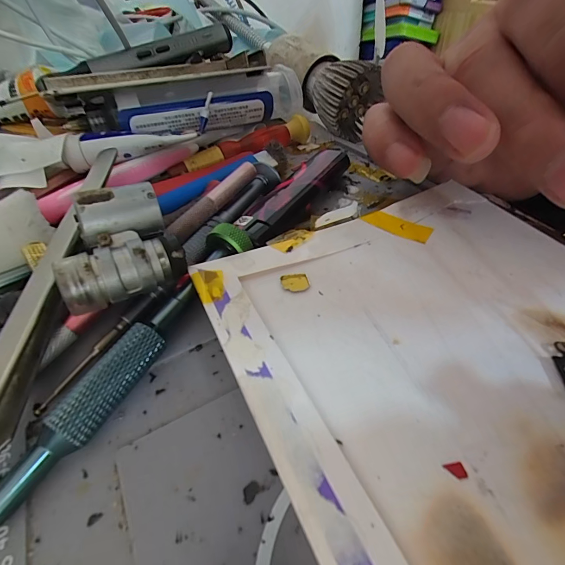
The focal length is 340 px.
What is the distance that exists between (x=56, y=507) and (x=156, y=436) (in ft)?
0.08

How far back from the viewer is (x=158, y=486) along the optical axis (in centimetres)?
8.2

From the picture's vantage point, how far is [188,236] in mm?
134

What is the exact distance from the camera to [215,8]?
0.30 m

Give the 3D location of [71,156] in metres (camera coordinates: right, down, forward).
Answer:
(-0.104, -0.062, 0.169)

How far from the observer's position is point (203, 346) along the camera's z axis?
0.367 feet

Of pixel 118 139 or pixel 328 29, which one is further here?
pixel 328 29

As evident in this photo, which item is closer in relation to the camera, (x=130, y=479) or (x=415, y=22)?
(x=130, y=479)

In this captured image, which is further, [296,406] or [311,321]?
[311,321]

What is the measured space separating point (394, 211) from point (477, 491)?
0.337 feet

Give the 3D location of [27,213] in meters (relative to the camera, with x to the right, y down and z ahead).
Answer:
(-0.094, -0.026, 0.127)

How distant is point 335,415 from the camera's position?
0.08 metres

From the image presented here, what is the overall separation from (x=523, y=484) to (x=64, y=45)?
1.132 ft

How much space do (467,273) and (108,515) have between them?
123mm

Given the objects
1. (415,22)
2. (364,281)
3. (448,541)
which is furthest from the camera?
(415,22)

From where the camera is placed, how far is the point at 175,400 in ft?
0.32

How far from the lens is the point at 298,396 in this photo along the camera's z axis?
0.08m

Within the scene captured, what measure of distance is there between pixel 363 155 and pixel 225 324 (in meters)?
0.15

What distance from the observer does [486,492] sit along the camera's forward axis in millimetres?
67

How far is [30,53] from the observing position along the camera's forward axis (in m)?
0.26

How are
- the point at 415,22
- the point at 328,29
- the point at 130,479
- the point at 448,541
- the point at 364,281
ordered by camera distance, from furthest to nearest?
the point at 328,29, the point at 415,22, the point at 364,281, the point at 130,479, the point at 448,541

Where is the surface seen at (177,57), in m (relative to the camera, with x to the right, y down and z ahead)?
(-0.068, -0.145, 0.222)
